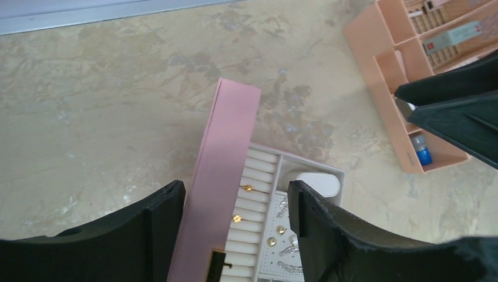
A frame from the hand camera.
Question: How far off is the peach organizer located at (376, 47) from whoever took this picture in centimetres? Answer in a sentence.
Answer: It's roughly 46 centimeters from the lens.

Question: Determine the left-right offset of the peach organizer located at (376, 47) from the fingertips. Measure in centimetres. Tell me briefly.
Answer: Estimate: 23 centimeters right.

